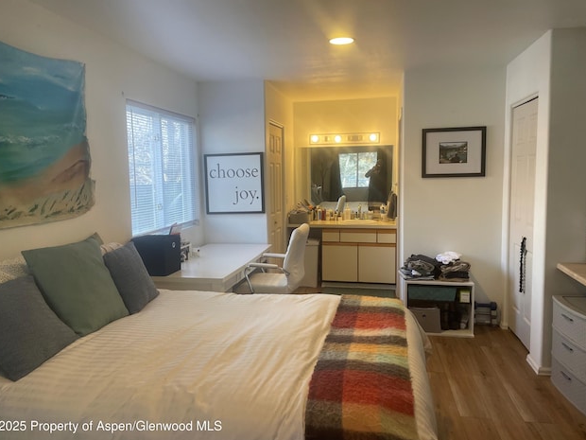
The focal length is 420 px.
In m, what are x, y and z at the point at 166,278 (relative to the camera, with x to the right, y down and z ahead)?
(-0.92, 0.43, 3.07)

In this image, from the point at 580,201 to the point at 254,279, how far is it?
255 centimetres

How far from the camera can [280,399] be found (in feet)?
4.84

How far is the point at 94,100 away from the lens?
2.78 meters

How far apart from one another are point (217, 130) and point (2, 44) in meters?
2.37

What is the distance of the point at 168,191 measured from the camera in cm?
383

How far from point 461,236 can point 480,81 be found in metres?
1.43

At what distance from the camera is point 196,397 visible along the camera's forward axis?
1.51 meters

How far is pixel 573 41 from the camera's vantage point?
2851mm

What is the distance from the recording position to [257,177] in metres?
4.37

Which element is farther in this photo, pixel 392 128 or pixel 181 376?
pixel 392 128

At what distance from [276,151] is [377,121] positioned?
151 cm

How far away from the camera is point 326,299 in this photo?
254 cm

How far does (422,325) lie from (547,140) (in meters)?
1.86

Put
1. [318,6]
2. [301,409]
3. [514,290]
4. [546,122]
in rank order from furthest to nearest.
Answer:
[514,290], [546,122], [318,6], [301,409]

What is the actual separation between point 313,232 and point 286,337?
3639mm

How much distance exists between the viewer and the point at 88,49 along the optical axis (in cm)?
275

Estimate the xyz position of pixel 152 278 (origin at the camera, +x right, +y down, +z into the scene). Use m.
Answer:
(-1.04, 0.43, 3.12)

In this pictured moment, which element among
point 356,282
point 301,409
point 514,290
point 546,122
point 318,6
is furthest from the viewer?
point 356,282

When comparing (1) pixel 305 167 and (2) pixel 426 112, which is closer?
(2) pixel 426 112

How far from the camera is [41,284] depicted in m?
2.02

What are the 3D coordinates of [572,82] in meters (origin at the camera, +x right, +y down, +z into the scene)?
(1.88, -0.92, 2.87)

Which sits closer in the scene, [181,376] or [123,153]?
[181,376]
